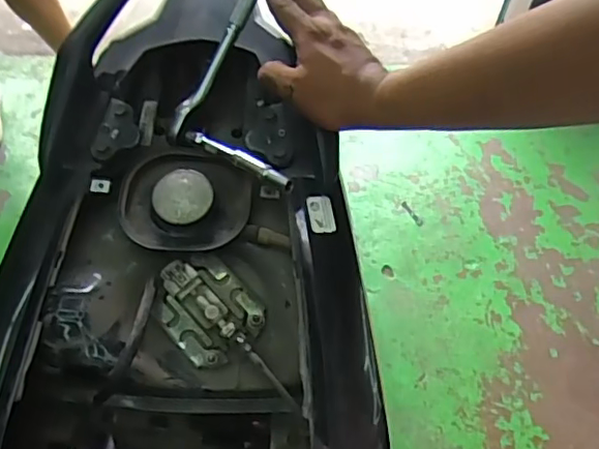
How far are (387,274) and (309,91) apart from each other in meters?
1.127

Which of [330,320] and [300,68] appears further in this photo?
[330,320]

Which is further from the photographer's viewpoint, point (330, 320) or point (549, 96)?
point (330, 320)

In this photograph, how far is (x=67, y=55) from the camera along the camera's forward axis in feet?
1.757

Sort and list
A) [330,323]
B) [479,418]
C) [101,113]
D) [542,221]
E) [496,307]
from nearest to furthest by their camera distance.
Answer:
[101,113], [330,323], [479,418], [496,307], [542,221]

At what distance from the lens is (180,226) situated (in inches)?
20.07

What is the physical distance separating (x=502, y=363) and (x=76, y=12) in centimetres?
193.5

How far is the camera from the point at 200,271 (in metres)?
0.515

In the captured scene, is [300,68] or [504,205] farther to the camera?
[504,205]

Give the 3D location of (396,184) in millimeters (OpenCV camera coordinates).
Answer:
(281, -116, 1747)

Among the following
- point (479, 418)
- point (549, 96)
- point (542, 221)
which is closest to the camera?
point (549, 96)

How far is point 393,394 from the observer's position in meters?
1.370

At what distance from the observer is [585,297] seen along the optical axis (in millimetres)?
1563

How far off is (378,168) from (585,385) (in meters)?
0.791

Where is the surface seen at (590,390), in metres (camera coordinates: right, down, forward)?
(0.669, 0.384, 1.415)

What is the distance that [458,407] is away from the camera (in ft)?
4.475

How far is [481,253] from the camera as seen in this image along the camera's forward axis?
1.632m

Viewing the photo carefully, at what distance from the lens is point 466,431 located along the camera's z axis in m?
1.330

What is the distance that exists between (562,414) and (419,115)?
1.139m

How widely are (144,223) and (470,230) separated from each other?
131.0 cm

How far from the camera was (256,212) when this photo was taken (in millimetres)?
535

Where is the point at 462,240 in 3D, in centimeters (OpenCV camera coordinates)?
(44.6, 4.4, 165.6)

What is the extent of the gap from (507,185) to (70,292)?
1531mm
